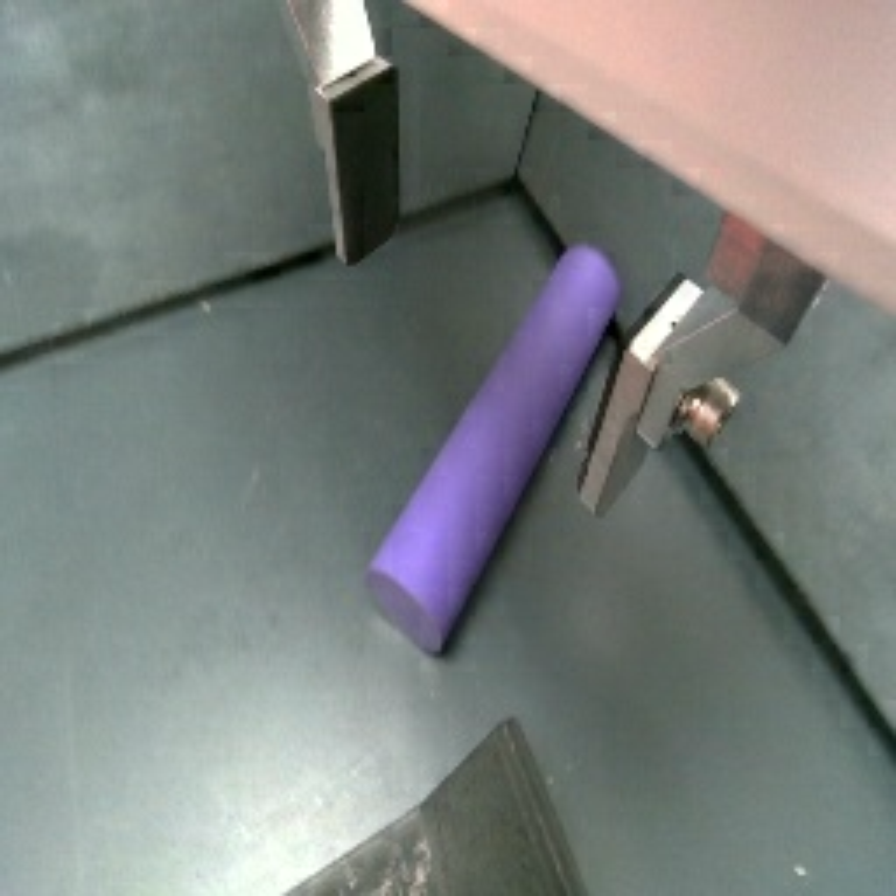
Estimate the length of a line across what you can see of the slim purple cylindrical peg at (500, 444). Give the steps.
Actual span ≈ 3.0 cm
Edge pixels: (459, 424), (534, 462)
Span in pixels = √((534 − 459)² + (462 − 424)²) = 84 px
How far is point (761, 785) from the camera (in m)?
0.180
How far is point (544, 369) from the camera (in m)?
0.218
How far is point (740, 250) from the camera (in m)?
0.094
